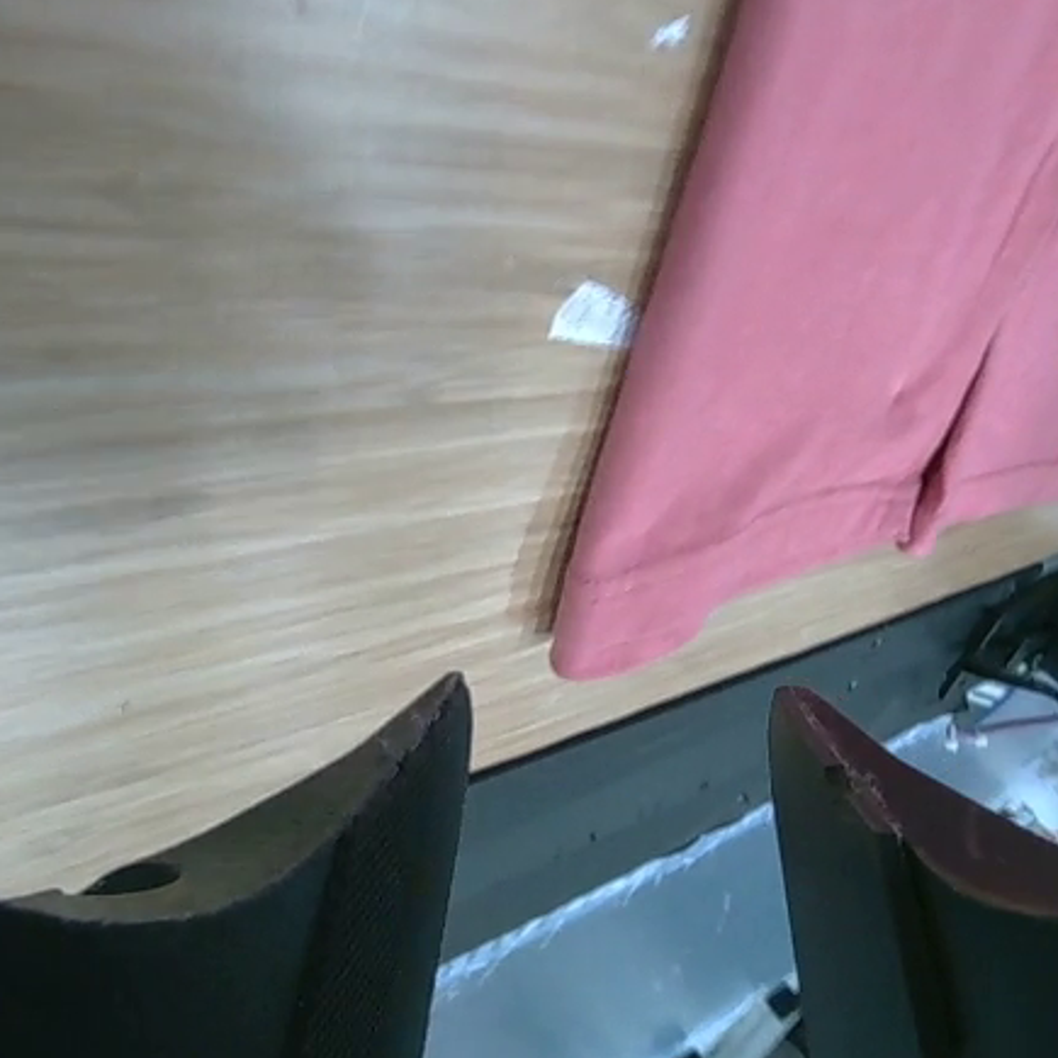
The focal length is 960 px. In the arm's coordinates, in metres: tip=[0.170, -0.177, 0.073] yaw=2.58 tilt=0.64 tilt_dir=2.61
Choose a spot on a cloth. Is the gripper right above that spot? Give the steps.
Cloth: pixel (961, 193)
Spot straight below the gripper: (422, 457)
Gap right in the picture: about 0.146 m
Gap up in the picture: about 0.010 m
Picture right, in the arm's axes = (cos(yaw), sin(yaw)) = (cos(2.58), sin(2.58)) = (-0.846, 0.533)
Picture up, in the arm's axes = (-sin(yaw), cos(yaw)) = (-0.533, -0.846)
Move = gap right * picture right + gap up * picture up = 0.146 * (-0.846, 0.533) + 0.010 * (-0.533, -0.846) = (-0.129, 0.069) m
Goal = tip + move = (0.170, -0.177) + (-0.129, 0.069) = (0.041, -0.108) m
Length of the move = sqrt((-0.129)^2 + 0.069^2) = 0.146 m
Lined up (within 0.02 m)? 0.146 >= 0.02, so no
